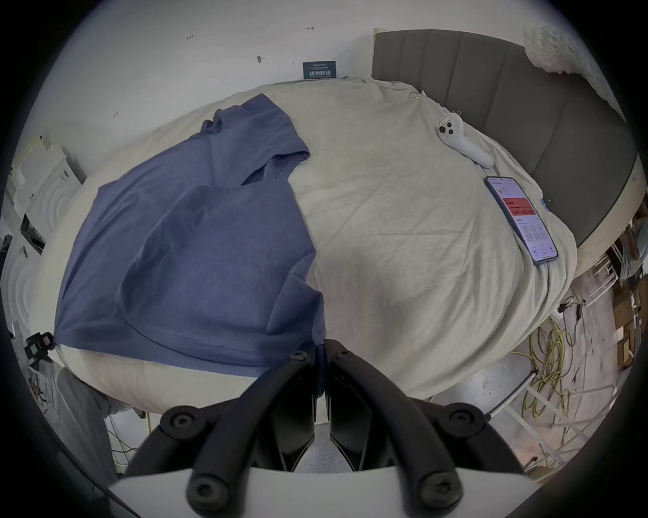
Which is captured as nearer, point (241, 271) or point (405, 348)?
point (405, 348)

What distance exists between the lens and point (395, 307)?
0.145m

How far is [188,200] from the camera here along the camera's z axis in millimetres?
189

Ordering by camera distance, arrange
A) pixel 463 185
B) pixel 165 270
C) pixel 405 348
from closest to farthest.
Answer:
pixel 405 348
pixel 165 270
pixel 463 185

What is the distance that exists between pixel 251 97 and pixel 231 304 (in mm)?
769

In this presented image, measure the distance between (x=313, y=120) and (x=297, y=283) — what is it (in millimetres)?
328

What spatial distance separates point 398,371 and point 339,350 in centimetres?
7.3

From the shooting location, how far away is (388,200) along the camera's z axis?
0.655 ft

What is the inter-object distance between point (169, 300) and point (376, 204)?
0.250 metres

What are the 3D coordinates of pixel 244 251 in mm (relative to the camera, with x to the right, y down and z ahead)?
(-78, -8, 179)

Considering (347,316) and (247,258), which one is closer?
(347,316)

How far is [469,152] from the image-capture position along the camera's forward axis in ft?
0.804

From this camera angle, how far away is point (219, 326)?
153 mm

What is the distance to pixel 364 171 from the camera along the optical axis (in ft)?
0.744

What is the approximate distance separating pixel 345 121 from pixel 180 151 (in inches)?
13.65

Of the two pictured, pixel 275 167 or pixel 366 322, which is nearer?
pixel 366 322

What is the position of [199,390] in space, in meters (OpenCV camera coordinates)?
(-0.124, 0.129, 0.134)

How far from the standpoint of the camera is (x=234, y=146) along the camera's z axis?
26.4cm

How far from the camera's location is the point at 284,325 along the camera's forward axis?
14.9 cm

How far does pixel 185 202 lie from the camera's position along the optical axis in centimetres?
18.7

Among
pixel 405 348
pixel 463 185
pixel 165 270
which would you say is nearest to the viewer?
pixel 405 348

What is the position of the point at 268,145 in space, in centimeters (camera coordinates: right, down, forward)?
(-8.7, -17.7, 25.7)

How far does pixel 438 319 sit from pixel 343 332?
81mm
